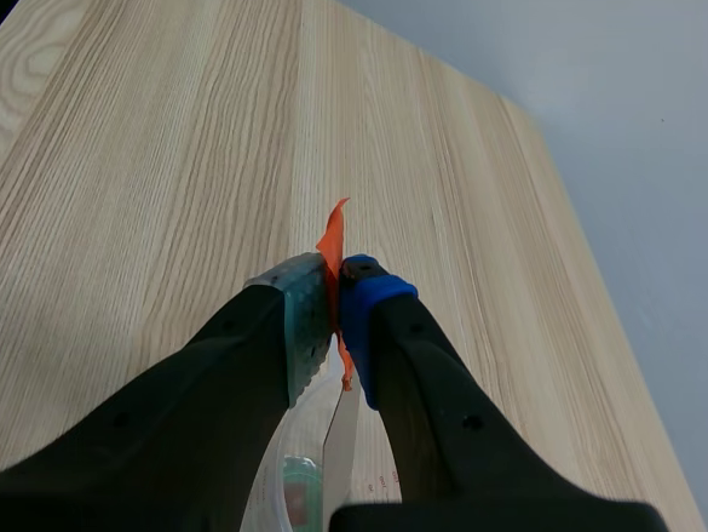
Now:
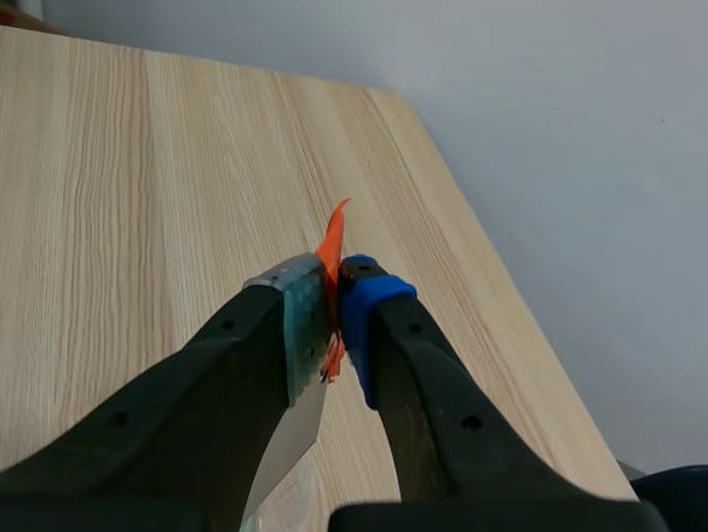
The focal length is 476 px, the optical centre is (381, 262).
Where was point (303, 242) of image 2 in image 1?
[430, 222]
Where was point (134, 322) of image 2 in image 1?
[247, 245]
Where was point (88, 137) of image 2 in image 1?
[235, 40]
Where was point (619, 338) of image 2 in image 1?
[672, 440]
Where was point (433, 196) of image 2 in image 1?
[557, 224]
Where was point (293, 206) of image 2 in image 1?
[424, 183]
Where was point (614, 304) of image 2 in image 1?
[680, 402]
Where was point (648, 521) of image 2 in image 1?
on the gripper
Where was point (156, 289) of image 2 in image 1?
[276, 216]
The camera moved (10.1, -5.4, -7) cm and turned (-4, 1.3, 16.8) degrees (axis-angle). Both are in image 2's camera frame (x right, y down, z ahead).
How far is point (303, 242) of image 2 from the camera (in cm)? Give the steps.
Same point in image 1: (430, 222)
Lens distortion: small
Without the rotation = (430, 222) rotated by (4, -1.3, -16.8) degrees = (401, 178)
Shift in x = 401 - 303 = 98 px
Pixels from centre = 401 - 381 = 20 px
Depth = (focal length * move right - pixels from centre * move ahead) / shift = (476 * 10.1 - 20 * (-7)) / 98 = (4807.6 - (-140)) / 98 = 4947.6 / 98 = 50.5 cm
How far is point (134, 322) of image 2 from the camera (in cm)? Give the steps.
Same point in image 1: (247, 245)
Lens distortion: small
Without the rotation = (247, 245) rotated by (4, -1.3, -16.8) degrees = (231, 253)
Shift in x = 231 - 134 = 97 px
Pixels from centre = 231 - 381 = -150 px
Depth = (focal length * move right - pixels from centre * move ahead) / shift = (476 * 10.1 - (-150) * (-7)) / 97 = (4807.6 - 1050) / 97 = 3757.6 / 97 = 38.7 cm
